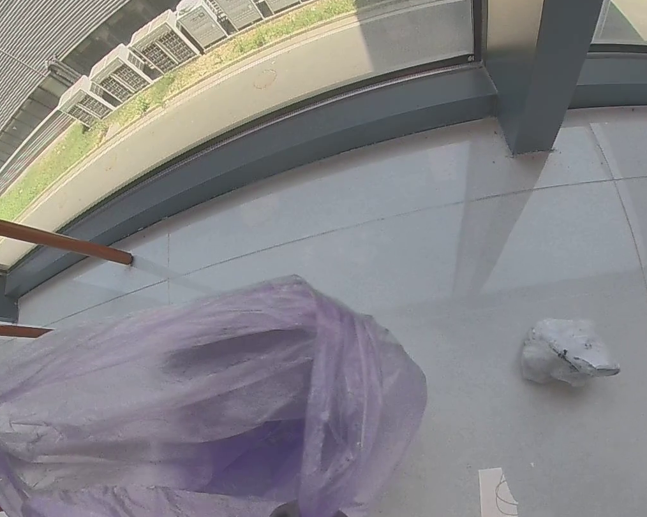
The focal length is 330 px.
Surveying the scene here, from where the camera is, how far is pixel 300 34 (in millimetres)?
448

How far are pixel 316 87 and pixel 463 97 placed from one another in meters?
0.224

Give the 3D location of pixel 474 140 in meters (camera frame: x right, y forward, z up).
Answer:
(0.228, 0.489, 0.188)

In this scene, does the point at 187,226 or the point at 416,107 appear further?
the point at 187,226

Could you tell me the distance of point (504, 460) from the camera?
0.345 meters

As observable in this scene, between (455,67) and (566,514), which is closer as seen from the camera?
(566,514)

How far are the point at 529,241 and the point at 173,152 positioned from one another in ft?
2.081

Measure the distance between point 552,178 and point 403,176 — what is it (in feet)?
0.723

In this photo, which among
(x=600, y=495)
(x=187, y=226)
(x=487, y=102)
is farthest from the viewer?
(x=187, y=226)

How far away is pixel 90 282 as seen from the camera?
0.719 metres

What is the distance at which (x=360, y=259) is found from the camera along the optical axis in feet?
1.623

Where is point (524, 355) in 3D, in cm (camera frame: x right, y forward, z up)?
(25.8, 37.2, -11.1)

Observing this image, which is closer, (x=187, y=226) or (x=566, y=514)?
(x=566, y=514)

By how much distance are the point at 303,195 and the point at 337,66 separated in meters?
0.210

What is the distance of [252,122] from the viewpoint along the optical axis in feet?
1.883

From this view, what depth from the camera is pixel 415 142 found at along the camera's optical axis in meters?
0.521

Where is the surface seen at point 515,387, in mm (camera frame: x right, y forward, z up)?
(254, 372, -155)

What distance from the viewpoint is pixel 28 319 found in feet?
2.688

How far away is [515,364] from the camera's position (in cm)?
38.2

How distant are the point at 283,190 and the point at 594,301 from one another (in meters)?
0.501

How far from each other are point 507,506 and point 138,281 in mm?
772

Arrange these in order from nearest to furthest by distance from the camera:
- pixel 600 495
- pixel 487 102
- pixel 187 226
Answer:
pixel 600 495
pixel 487 102
pixel 187 226

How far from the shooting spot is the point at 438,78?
482mm
